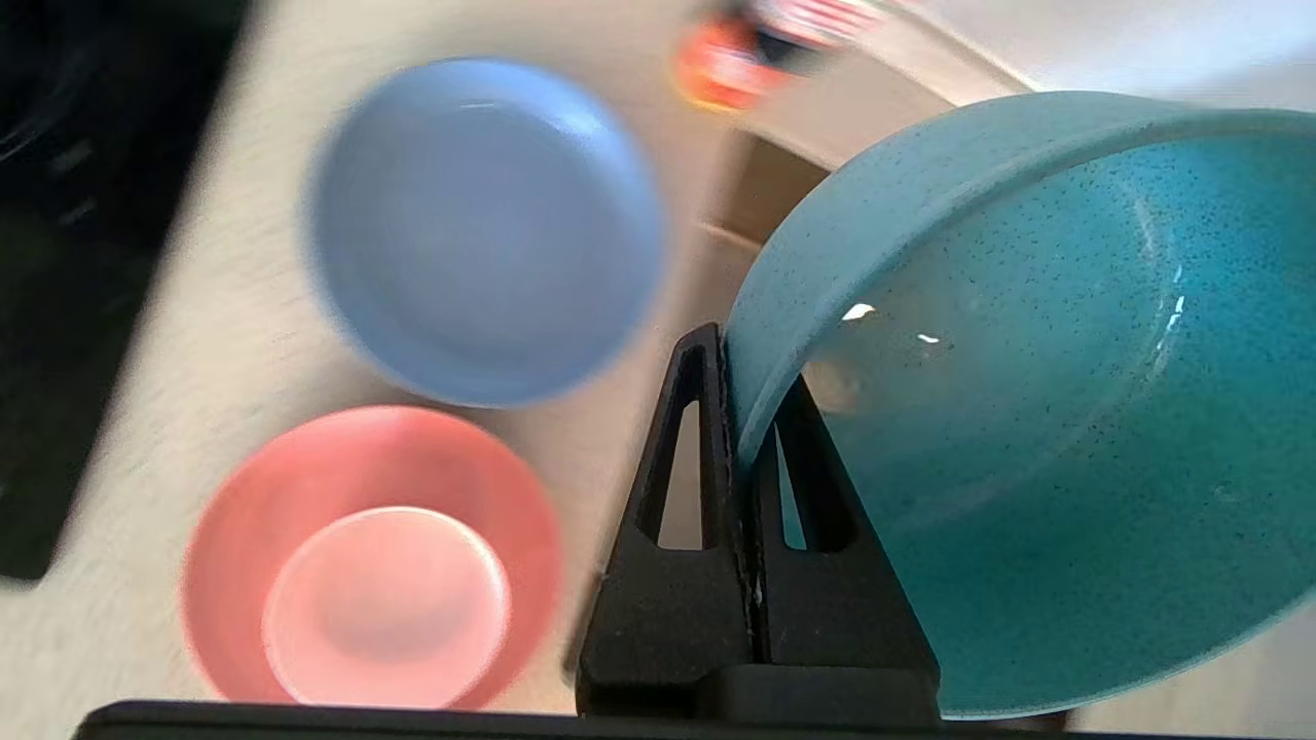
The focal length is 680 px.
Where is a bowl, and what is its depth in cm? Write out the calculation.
Pixel: (490, 222)
Endpoints: (311, 232), (663, 232)
Span in pixels = 663 − 311 = 352 px
Actual span ≈ 20.0 cm
Depth = focal length × actual span ÷ span in pixels = 680 × 20.0 ÷ 352 = 38.6 cm
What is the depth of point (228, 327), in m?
0.360
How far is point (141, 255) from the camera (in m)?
0.343
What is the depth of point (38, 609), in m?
0.345
